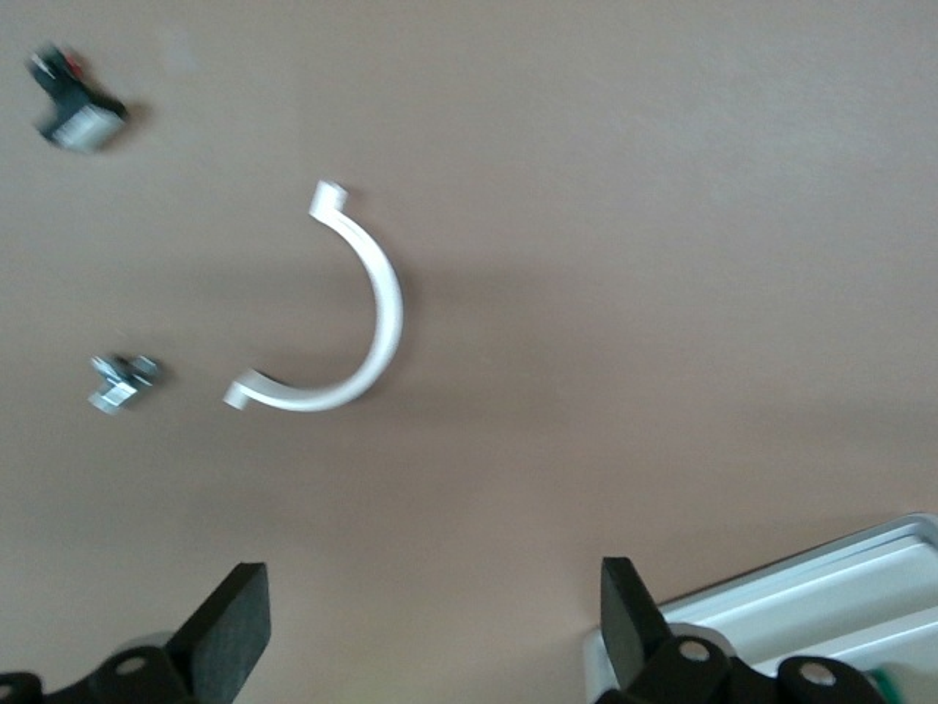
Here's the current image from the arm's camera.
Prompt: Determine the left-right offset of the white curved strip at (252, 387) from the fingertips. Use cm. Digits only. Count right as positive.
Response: -16.5

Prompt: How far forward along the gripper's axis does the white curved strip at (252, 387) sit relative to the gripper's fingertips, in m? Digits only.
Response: 0.286

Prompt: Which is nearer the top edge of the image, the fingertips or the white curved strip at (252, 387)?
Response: the white curved strip at (252, 387)

